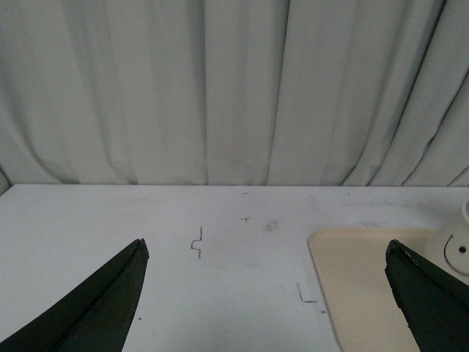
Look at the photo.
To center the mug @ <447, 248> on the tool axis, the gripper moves 10.5 inches right and 7.6 inches down.
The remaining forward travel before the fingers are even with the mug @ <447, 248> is 7.9 inches.
